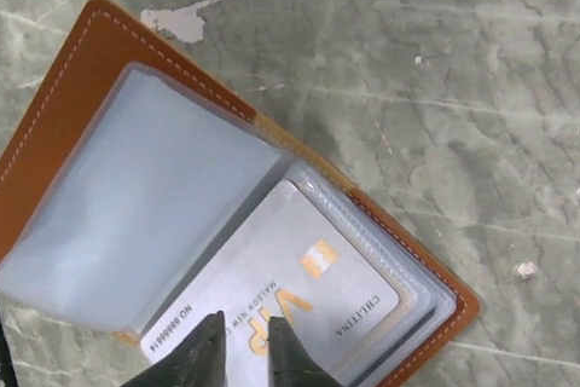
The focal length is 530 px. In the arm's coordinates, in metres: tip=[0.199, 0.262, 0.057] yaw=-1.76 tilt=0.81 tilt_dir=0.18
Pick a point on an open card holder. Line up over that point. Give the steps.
Open card holder: pixel (51, 107)
Where the gripper would land: (275, 308)
Error right in the picture ≈ -0.063 m
Error up in the picture ≈ 0.063 m
Picture right, in the arm's axes = (cos(yaw), sin(yaw)) = (cos(-1.76), sin(-1.76)) = (-0.188, -0.982)
Picture up, in the arm's axes = (-sin(yaw), cos(yaw)) = (0.982, -0.188)
Move = error right × picture right + error up × picture up = -0.063 × (-0.188, -0.982) + 0.063 × (0.982, -0.188) = (0.074, 0.050) m
Goal = tip + move = (0.199, 0.262) + (0.074, 0.050) = (0.273, 0.312) m
Distance to move = √(0.074² + 0.050²) = 0.089 m
Lined up to begin with (within 0.02 m)? 0.089 ≥ 0.02, so no
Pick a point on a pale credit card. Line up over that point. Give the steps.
Pale credit card: pixel (299, 288)
Where the gripper would land: (275, 308)
Error right in the picture ≈ 0.008 m
Error up in the picture ≈ 0.008 m
Picture right, in the arm's axes = (cos(yaw), sin(yaw)) = (cos(-1.76), sin(-1.76)) = (-0.188, -0.982)
Picture up, in the arm's axes = (-sin(yaw), cos(yaw)) = (0.982, -0.188)
Move = error right × picture right + error up × picture up = 0.008 × (-0.188, -0.982) + 0.008 × (0.982, -0.188) = (0.006, -0.009) m
Goal = tip + move = (0.199, 0.262) + (0.006, -0.009) = (0.205, 0.253) m
Distance to move = √(0.006² + (-0.009)²) = 0.011 m
Lined up to begin with (within 0.02 m)? 0.011 < 0.02, so yes
